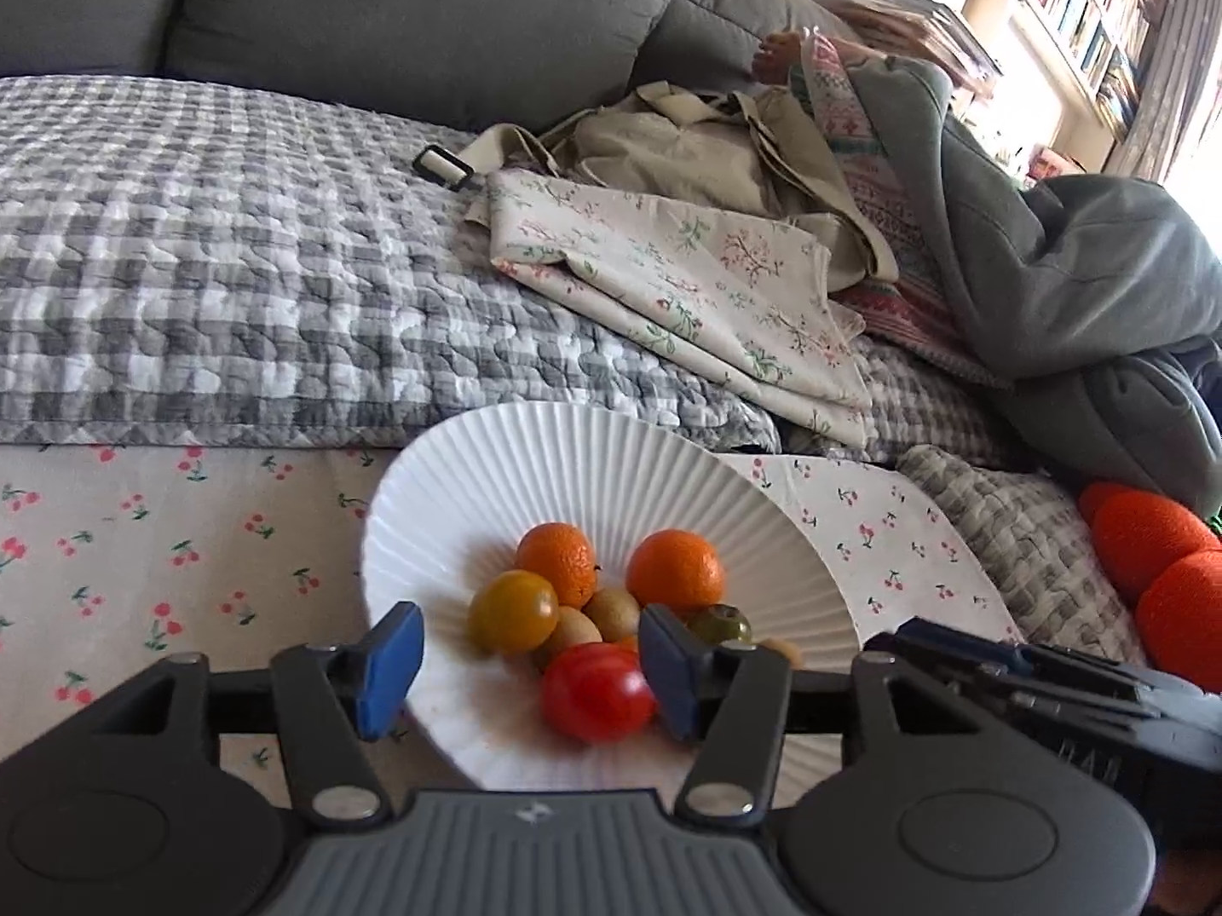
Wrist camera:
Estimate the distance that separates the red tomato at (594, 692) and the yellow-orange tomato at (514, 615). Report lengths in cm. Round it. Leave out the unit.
4

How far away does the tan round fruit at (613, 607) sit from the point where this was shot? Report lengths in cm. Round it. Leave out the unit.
24

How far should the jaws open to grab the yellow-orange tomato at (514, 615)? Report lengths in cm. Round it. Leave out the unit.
3

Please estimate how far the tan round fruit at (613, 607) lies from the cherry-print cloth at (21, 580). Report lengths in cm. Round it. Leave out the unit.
23

